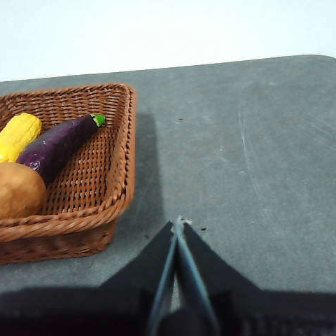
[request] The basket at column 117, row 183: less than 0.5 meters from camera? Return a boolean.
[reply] true
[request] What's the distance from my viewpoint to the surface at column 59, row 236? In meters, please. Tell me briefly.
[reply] The surface at column 59, row 236 appears at a camera distance of 0.245 meters.
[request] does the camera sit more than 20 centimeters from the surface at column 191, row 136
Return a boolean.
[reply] true
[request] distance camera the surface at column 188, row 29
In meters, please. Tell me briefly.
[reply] The surface at column 188, row 29 appears at a camera distance of 0.673 meters.
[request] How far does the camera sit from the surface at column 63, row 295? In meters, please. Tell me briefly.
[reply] From the viewpoint of this photo, the surface at column 63, row 295 is 0.056 meters away.
